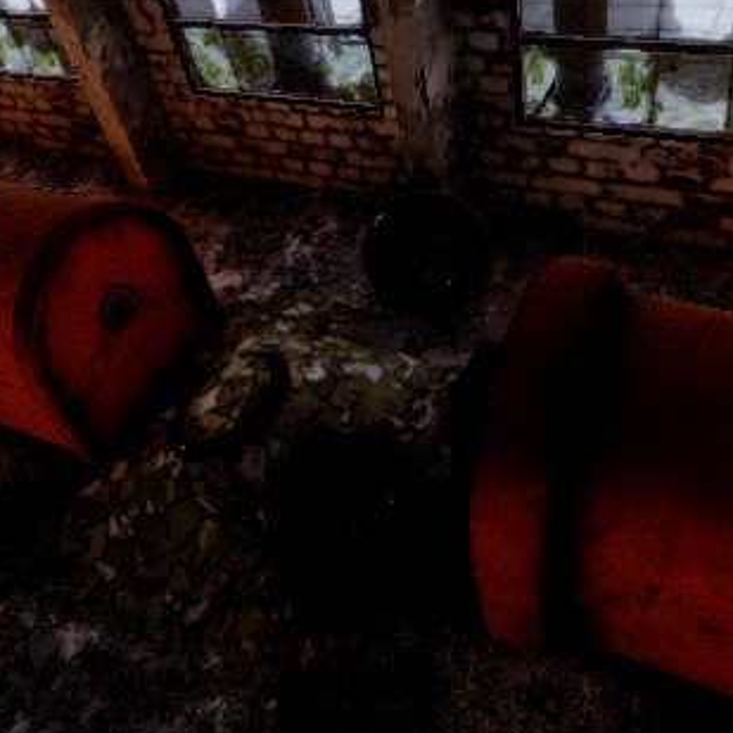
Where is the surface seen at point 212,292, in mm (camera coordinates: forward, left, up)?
(8560, 1722, 869)

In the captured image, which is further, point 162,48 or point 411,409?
point 162,48

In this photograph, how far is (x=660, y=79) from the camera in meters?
11.3

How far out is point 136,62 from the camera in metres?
9.62

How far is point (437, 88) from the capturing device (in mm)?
7382

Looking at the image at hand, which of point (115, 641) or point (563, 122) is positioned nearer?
point (115, 641)

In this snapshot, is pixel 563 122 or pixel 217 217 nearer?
pixel 563 122

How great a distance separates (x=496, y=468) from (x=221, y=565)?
302 cm

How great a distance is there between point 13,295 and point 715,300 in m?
6.69

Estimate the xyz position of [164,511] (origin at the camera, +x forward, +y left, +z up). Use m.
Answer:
(7.09, 1.78, -1.23)

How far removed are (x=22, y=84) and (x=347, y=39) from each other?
5.91 metres

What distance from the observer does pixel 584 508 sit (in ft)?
15.4

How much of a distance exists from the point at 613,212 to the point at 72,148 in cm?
855

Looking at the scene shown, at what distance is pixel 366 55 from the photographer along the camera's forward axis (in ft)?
44.6

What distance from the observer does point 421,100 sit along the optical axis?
7302 mm

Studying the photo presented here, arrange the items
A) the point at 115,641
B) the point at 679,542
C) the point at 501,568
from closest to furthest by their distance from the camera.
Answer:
the point at 679,542, the point at 501,568, the point at 115,641

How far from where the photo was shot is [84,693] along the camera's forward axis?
6.37 meters

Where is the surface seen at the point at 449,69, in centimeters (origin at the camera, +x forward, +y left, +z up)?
(754, -87, 311)

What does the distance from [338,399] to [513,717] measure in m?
2.91

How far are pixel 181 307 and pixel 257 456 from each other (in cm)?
227

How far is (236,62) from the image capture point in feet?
45.2

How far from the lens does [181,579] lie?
6775 mm

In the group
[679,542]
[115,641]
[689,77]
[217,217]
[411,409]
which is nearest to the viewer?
[679,542]
